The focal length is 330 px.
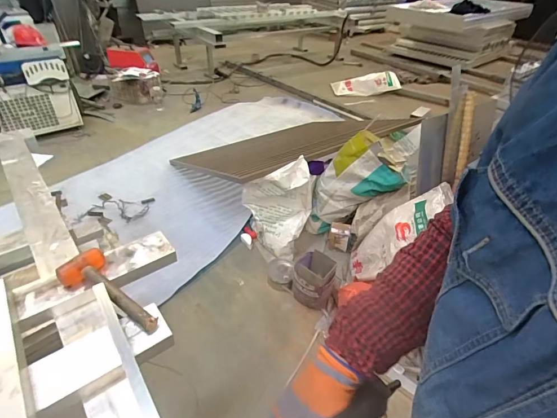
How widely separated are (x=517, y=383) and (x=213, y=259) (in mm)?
1814

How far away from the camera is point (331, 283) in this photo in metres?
1.620

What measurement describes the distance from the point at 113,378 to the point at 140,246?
33.2 cm

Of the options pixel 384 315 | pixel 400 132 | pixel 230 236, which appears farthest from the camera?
pixel 400 132

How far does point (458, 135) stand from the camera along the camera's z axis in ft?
5.203

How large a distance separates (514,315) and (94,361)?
0.693 meters

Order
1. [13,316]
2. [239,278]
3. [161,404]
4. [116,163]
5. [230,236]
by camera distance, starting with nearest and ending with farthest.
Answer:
[13,316] → [161,404] → [239,278] → [230,236] → [116,163]

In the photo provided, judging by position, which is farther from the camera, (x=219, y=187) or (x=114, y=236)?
(x=219, y=187)

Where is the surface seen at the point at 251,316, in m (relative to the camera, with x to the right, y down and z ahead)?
(-0.132, 0.529, 1.627)

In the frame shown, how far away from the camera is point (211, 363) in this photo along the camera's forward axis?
56.38 inches

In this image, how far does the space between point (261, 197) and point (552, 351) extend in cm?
168.7

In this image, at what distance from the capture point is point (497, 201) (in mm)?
259

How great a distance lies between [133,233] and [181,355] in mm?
928

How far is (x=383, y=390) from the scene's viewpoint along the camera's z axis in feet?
1.421

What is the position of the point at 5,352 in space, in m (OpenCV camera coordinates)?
(-0.484, 0.255, 0.584)

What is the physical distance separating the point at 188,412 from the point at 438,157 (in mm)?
1571

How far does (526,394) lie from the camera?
0.703 feet

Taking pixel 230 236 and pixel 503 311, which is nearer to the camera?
pixel 503 311

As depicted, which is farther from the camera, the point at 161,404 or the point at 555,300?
the point at 161,404

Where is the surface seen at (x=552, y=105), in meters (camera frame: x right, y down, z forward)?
(0.204, -0.077, 0.246)

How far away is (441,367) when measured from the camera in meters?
0.289

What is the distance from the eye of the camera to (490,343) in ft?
0.809

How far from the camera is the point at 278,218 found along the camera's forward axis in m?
1.912
